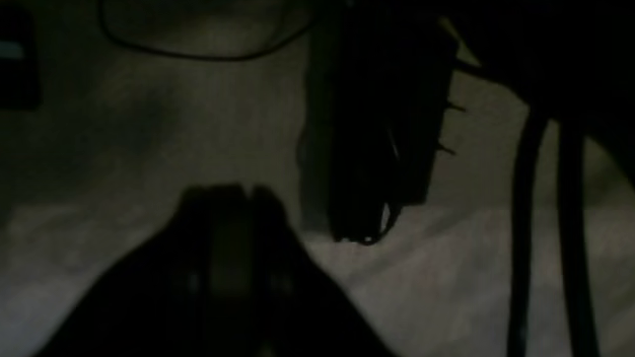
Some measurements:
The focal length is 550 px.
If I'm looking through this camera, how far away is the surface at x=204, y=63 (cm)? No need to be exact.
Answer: 67cm
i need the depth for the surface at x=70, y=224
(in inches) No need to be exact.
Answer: 30in
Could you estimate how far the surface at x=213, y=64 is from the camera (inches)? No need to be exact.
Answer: 26in
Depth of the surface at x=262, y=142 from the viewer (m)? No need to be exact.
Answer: 0.72m
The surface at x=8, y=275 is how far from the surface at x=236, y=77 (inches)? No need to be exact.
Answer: 19in
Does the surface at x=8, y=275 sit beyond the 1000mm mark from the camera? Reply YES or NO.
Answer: NO
